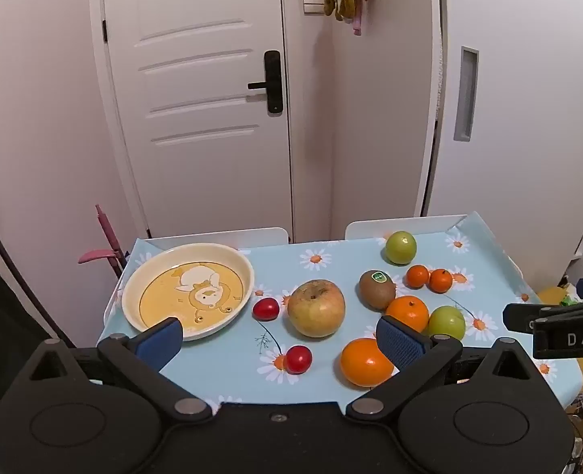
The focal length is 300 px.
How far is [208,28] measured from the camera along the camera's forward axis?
978 mm

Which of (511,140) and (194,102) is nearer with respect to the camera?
(511,140)

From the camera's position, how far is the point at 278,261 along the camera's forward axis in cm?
50.2

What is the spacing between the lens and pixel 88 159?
3.244ft

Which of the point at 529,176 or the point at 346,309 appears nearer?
the point at 346,309

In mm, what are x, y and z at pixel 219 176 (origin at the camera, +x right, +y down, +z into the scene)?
(-333, -284, 1349)

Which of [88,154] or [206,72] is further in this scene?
[206,72]

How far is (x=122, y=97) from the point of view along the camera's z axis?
107.5 cm

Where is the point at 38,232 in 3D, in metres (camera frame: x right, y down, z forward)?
(-0.766, -0.025, 0.676)

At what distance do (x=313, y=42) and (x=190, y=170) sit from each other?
79.1 centimetres

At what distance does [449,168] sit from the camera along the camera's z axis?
56.4cm

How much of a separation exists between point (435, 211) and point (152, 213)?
1298 mm

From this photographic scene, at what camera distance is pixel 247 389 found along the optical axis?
308mm

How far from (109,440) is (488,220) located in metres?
0.823

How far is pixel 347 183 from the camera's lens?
3.776ft

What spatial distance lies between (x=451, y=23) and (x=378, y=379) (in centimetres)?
59.4

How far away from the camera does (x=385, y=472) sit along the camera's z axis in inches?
1.56
